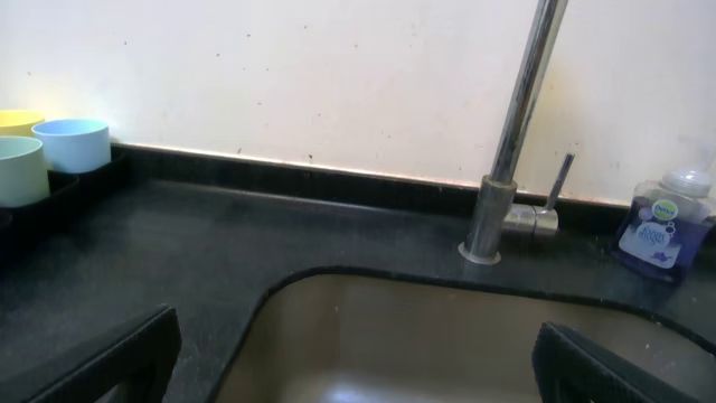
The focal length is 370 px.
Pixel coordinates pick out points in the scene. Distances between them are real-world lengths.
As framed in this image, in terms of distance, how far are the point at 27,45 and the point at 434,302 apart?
597mm

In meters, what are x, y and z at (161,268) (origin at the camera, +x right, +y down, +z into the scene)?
(-0.192, 0.062, 0.359)

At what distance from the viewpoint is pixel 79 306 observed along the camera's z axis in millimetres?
310

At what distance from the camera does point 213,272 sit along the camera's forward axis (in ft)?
1.177

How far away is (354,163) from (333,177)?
3.6 cm

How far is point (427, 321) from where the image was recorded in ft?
1.093

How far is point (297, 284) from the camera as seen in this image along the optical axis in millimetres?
360

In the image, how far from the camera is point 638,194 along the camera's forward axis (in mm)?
438

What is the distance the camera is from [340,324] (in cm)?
32.1

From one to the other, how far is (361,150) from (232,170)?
0.179 meters

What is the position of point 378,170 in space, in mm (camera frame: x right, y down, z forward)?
(31, -47, 504)

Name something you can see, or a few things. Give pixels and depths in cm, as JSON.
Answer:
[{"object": "soap bottle", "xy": [662, 228], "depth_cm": 41.1}, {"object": "blue cup", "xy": [74, 142], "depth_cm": 42.6}, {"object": "tap", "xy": [514, 146], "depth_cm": 36.8}]

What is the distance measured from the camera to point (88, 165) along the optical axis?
44.1 centimetres

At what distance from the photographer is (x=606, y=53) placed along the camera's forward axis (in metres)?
0.424

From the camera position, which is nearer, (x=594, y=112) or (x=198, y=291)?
(x=198, y=291)

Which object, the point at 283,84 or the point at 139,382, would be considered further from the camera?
the point at 283,84

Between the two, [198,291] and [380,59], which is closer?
[198,291]

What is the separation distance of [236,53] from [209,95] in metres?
0.068
